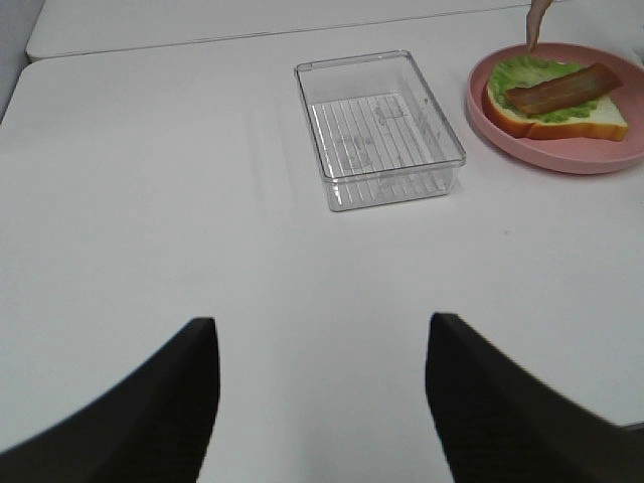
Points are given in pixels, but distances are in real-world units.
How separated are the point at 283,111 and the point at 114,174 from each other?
0.651ft

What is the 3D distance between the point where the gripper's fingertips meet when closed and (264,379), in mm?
266

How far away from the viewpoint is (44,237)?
462mm

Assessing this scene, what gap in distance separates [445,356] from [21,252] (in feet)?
1.495

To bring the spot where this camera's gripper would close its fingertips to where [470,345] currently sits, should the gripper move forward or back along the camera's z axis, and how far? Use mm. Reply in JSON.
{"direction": "back", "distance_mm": 21}

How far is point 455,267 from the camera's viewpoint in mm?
432

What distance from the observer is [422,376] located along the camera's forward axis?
0.367m

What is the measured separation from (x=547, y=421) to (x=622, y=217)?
0.462 metres

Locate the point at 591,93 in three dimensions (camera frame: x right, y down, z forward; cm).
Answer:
(28.8, -13.5, 53.3)

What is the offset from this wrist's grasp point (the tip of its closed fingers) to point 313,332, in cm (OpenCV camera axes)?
(-0.5, 5.8, 27.3)

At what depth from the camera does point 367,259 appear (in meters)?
0.440

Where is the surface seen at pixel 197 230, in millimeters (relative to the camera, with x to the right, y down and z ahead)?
(-115, 11, 465)

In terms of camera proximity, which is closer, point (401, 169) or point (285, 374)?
point (285, 374)

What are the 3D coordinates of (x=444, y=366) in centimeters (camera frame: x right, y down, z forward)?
(2.7, 3.2, 10.7)

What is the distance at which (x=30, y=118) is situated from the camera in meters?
0.579

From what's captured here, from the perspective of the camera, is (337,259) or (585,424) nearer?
(585,424)

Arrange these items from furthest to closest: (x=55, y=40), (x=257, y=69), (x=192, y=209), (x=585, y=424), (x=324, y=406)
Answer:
(x=55, y=40) > (x=257, y=69) > (x=192, y=209) > (x=324, y=406) > (x=585, y=424)

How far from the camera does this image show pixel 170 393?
0.281ft

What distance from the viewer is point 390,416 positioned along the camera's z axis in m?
0.349

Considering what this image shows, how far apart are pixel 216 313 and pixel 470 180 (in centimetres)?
27.8

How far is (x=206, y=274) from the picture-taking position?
0.433 m

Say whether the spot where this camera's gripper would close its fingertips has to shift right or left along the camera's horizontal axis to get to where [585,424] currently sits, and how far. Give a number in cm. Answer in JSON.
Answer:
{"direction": "right", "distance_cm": 3.9}

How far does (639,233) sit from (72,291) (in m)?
0.499

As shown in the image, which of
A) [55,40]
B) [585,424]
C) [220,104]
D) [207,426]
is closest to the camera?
[585,424]

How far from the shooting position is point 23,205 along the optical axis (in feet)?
1.605

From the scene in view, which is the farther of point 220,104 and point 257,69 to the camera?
point 257,69

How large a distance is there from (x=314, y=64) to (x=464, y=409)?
507 mm
